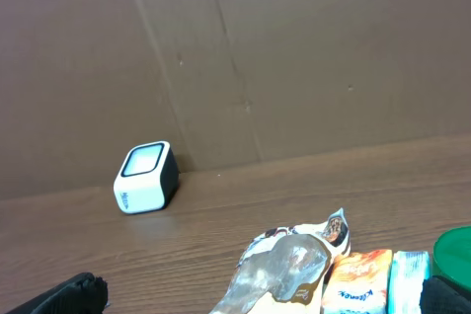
(1) Estimate the distance between the fingertips and the packet at (355, 293).
Solution: 17.9 centimeters
